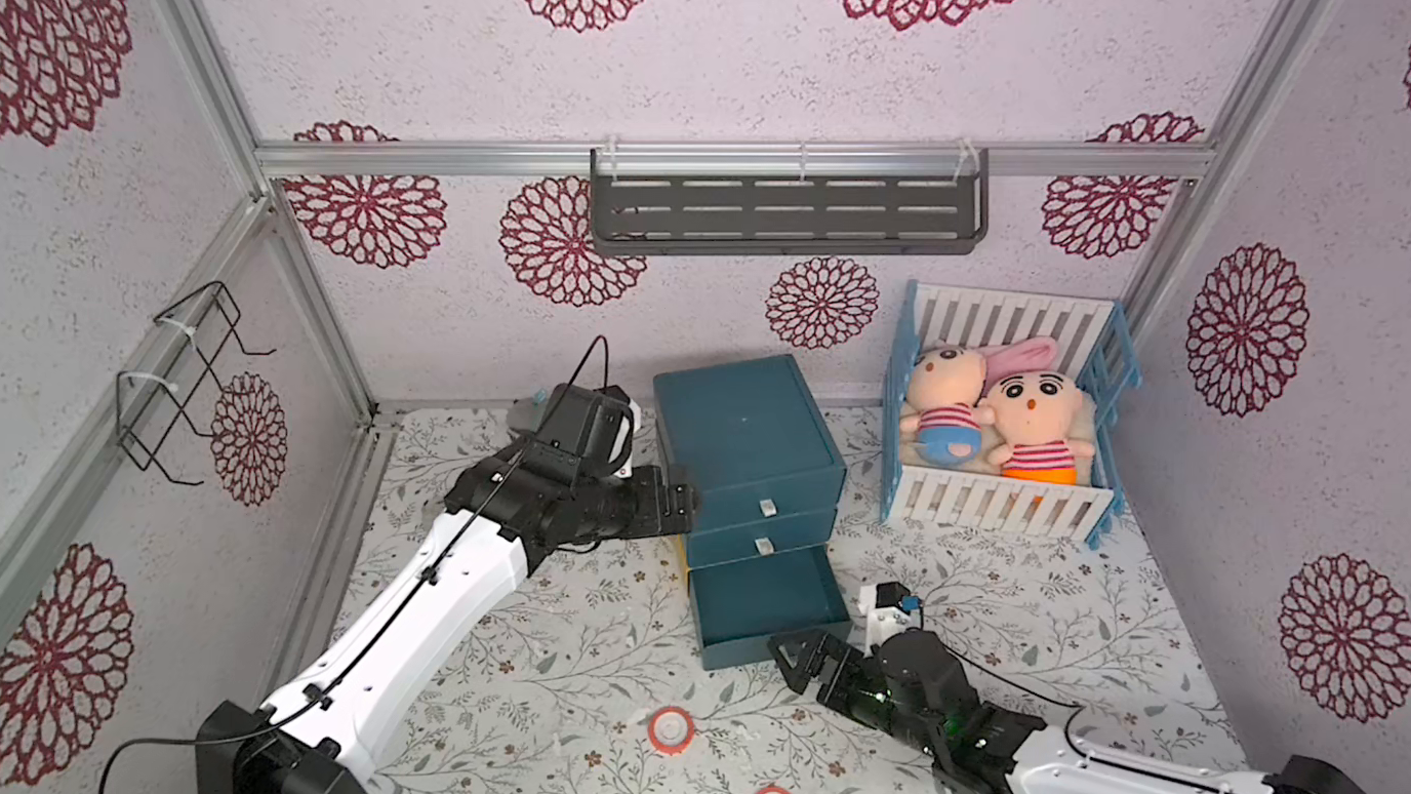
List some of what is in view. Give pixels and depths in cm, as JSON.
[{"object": "white blue toy crib", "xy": [1002, 410], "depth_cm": 104.3}, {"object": "pink plush doll", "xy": [946, 386], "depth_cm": 107.4}, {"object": "black-haired plush doll", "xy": [1031, 406], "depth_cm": 102.5}]
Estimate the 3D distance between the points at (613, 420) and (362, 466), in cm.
72.3
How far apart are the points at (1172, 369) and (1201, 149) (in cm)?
29.0
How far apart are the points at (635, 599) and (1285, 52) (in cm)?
98.3
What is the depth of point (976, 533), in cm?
108.6
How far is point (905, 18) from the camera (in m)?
0.847
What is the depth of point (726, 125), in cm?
93.9
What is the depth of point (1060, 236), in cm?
107.5
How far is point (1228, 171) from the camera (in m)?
0.947
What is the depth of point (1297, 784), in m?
0.463
